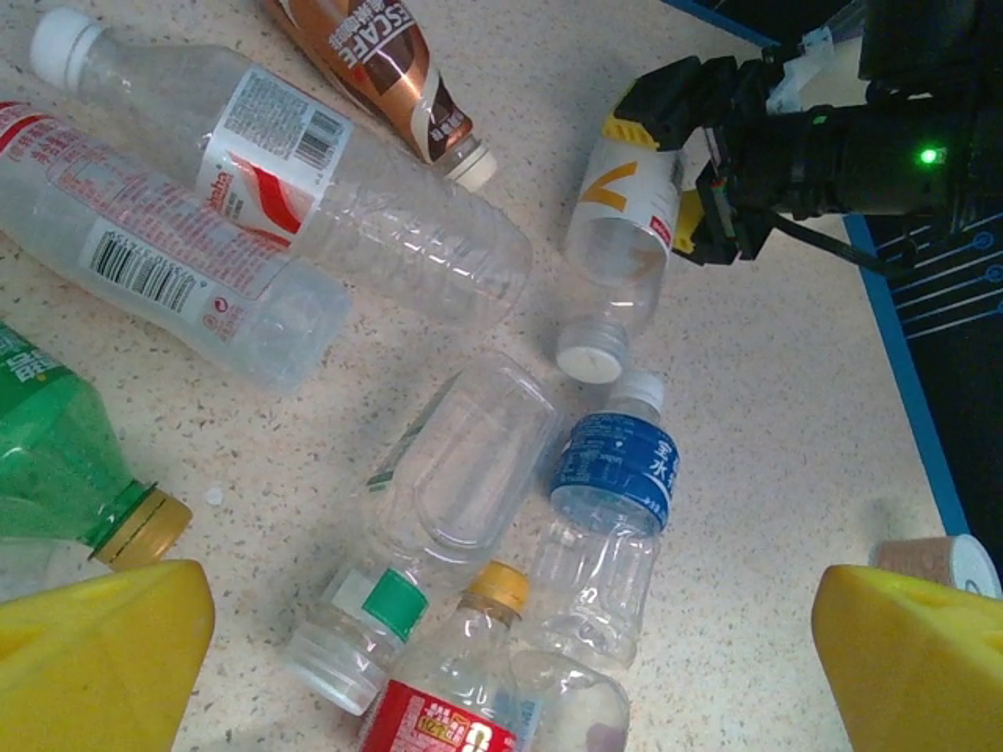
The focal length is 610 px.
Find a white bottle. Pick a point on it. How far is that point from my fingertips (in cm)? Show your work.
Where the fingertips would meet: pixel (509, 599), depth ≈ 9.3 cm
White bottle: pixel (116, 227), depth ≈ 22.1 cm
Forward = object depth − fingertip depth = 22.1 − 9.3 = 12.8 cm
Right of the fingertips ≈ -14.2 cm
Down from the fingertips ≈ -8.8 cm
Total distance = √(forward² + right² + down²) = √(12.8² + (-14.2)² + (-8.8)²) = 21.0 cm
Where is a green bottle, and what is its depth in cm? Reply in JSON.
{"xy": [68, 484], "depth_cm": 19.6}
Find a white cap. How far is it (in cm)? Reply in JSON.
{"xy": [65, 38], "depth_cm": 23.7}
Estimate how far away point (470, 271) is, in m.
0.298
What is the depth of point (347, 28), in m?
0.308
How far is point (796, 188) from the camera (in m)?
0.333
